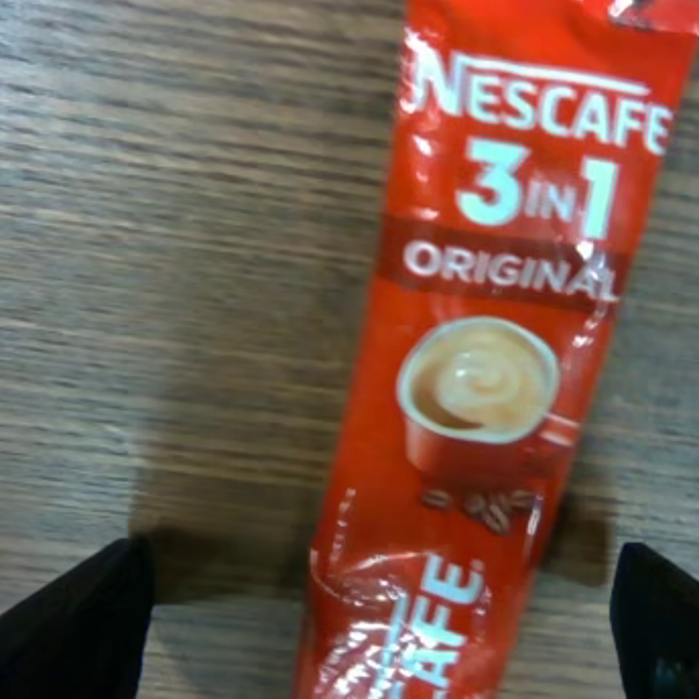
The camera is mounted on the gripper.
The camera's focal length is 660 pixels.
<question>I need the offset from my fingertips to the packet along my own left/right, up/down and forward/back axes. I need it in centimeters.</question>
<answer>right 1.8, then up 6.9, then forward 0.7</answer>
